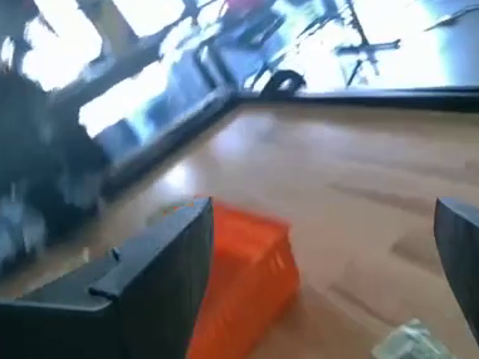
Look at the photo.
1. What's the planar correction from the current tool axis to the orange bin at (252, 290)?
left 1.4 in and down 5.3 in
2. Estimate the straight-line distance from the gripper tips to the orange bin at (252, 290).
7.4 in
